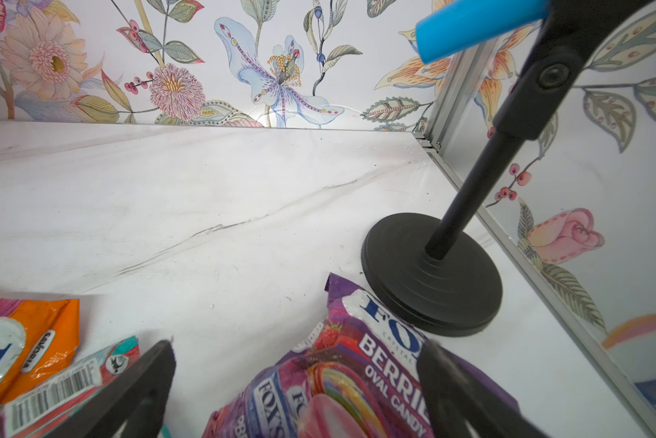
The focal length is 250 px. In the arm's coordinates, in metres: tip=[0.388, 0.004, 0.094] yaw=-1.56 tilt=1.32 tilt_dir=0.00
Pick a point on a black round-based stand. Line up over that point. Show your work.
Black round-based stand: at (445, 295)
Where the gripper would land: (287, 391)
Offset right in the image ≈ 0.124 m
Offset up in the image ≈ 0.067 m
Image right, in the arm's axes = (cos(yaw), sin(yaw)) = (cos(-1.56), sin(-1.56)) = (0.011, -1.000)
Image up, in the arm's axes = (-sin(yaw), cos(yaw)) = (1.000, 0.011)
Move = offset right × image right + offset up × image up = 0.124 × (0.011, -1.000) + 0.067 × (1.000, 0.011) = (0.068, -0.123) m
Target = tip + move = (0.388, 0.004) + (0.068, -0.123) = (0.456, -0.119) m
Length of the move = √(0.068² + (-0.123)²) = 0.141 m
Lined up before the move (within 0.02 m)? 0.141 ≥ 0.02, so no
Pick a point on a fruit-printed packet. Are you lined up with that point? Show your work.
Fruit-printed packet: at (338, 394)
Where the gripper would land: (287, 391)
Offset right in the image ≈ 0.026 m
Offset up in the image ≈ 0.000 m
Image right, in the arm's axes = (cos(yaw), sin(yaw)) = (cos(-1.56), sin(-1.56)) = (0.011, -1.000)
Image up, in the arm's axes = (-sin(yaw), cos(yaw)) = (1.000, 0.011)
Move = offset right × image right + offset up × image up = 0.026 × (0.011, -1.000) + 0.000 × (1.000, 0.011) = (0.000, -0.026) m
Target = tip + move = (0.388, 0.004) + (0.000, -0.026) = (0.388, -0.022) m
Length of the move = √(0.000² + (-0.026)²) = 0.026 m
Lined up (within 0.02 m)? 0.026 ≥ 0.02, so no
